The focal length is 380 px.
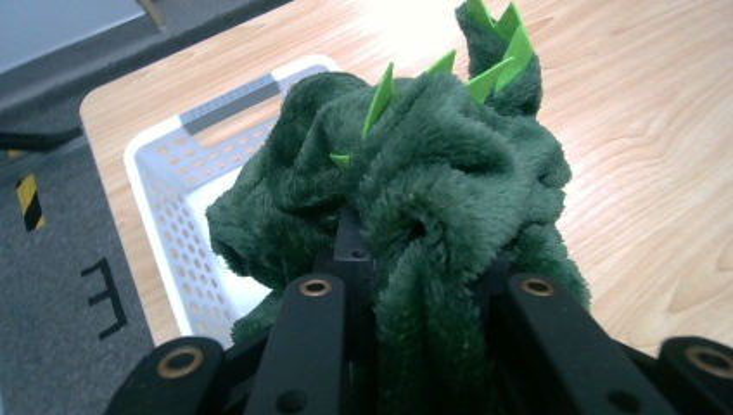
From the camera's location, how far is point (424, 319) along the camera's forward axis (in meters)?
0.08

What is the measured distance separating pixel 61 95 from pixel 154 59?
1.029ft

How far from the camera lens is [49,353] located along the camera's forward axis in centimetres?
88.8

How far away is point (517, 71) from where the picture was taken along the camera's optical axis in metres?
0.11

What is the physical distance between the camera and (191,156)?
1.013 ft

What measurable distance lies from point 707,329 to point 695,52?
27.8 centimetres

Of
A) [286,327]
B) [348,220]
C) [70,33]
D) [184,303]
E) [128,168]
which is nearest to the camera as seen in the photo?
[286,327]

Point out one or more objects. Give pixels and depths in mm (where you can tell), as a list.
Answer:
- plush [433,208]
- black-and-yellow floor marking [28,201]: 1048 mm

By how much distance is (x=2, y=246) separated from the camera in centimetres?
100.2

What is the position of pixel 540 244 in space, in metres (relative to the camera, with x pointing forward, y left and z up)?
(0.091, -0.042, -0.009)

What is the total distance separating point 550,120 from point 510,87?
27.9cm

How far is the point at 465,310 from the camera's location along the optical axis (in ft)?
0.24

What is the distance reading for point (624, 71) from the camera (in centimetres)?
37.1

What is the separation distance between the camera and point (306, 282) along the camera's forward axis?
0.252 ft

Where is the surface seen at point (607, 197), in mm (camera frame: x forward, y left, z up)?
(319, -206, 8)

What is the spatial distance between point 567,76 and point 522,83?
0.32 metres

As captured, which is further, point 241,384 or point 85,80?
point 85,80

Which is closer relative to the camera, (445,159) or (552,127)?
(445,159)
